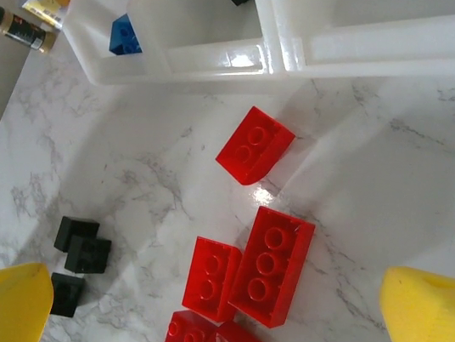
Input: If this photo were flipped top-to-bottom, on which side would the blue lego at (x=124, y=43) appear, left or right?
Output: left
Input: Which side of the photo is the blue lego at (x=124, y=43) not on, left or right?
Output: right
Input: To get the long red lego at (x=216, y=260) sharp after focusing on the blue lego at (x=124, y=43), would the focus have to move farther out?
Output: no
Input: With y pointing up, when moving the mouse from the long red lego at (x=216, y=260) to the blue lego at (x=124, y=43), is the vertical offset negative or positive?
Output: positive
Input: First claim: the long red lego at (x=216, y=260) is nearer the camera than the blue lego at (x=124, y=43). Second claim: the blue lego at (x=124, y=43) is nearer the camera than the long red lego at (x=216, y=260). Which is false, the first claim or the second claim?
Output: the second claim
